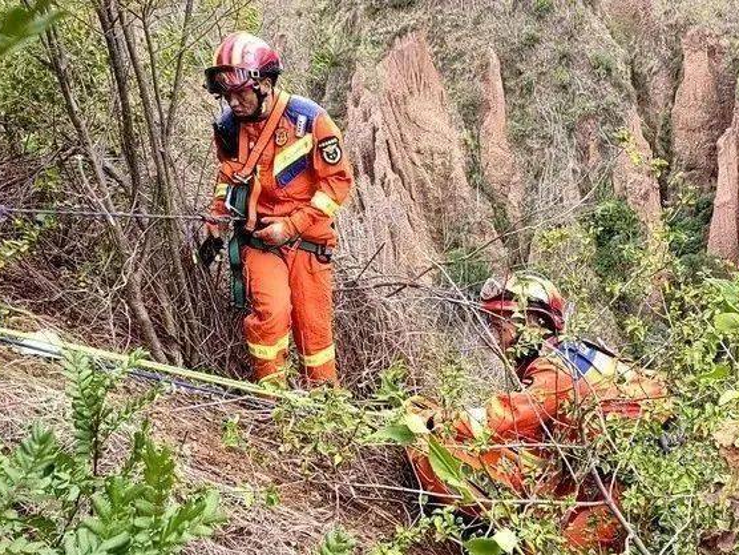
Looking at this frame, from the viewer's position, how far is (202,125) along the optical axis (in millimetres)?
5823

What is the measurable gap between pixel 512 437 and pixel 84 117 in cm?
219

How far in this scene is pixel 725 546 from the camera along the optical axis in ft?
7.26

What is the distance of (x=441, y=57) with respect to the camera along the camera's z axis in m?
27.4

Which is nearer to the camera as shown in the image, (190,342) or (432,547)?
(432,547)

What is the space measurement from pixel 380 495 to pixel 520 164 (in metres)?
24.0

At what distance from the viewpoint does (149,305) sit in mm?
4543

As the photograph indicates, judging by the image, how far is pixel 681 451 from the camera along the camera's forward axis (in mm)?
2920

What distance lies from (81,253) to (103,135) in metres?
0.52

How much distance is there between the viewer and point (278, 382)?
4.21 metres

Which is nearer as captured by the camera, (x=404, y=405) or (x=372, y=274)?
(x=404, y=405)

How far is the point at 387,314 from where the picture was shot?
527 centimetres

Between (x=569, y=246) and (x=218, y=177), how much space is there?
1.67 m

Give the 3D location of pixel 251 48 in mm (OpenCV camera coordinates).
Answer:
(-493, -966, 4426)

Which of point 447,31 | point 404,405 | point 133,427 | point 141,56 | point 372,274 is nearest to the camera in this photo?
point 404,405

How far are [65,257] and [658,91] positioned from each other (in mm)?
29950

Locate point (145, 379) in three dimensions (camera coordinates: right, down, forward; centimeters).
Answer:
(-83, 38, 391)

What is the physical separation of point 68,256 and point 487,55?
24081 mm

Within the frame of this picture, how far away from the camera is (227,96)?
462 cm

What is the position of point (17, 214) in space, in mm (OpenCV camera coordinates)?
(-1476, -264, 4495)

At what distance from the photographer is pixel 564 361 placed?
11.0 ft

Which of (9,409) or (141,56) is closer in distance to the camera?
(9,409)

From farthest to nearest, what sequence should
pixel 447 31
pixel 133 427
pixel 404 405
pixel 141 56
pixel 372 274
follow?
pixel 447 31
pixel 372 274
pixel 141 56
pixel 133 427
pixel 404 405
